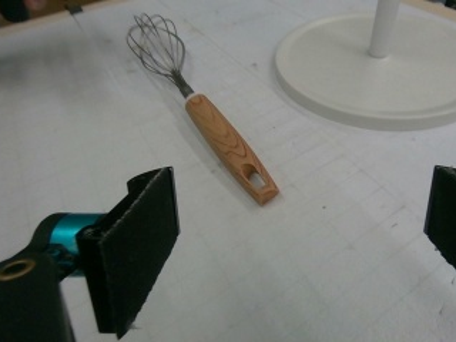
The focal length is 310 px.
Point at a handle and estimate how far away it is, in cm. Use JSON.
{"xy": [232, 150], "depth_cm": 22.2}
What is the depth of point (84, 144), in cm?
26.5
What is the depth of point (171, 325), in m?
0.161
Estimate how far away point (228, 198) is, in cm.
21.5
